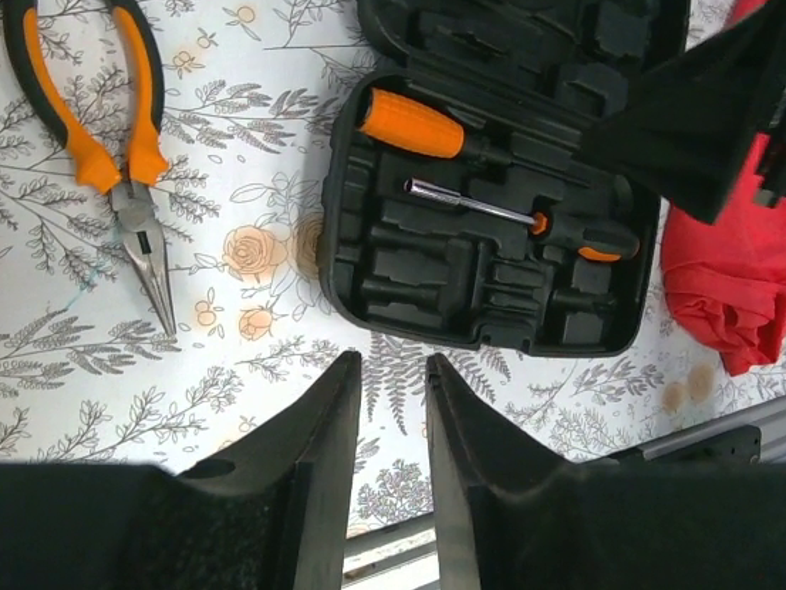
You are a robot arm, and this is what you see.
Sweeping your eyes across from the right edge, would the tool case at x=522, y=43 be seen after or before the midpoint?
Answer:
Before
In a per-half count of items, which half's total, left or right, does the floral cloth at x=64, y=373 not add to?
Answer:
Right
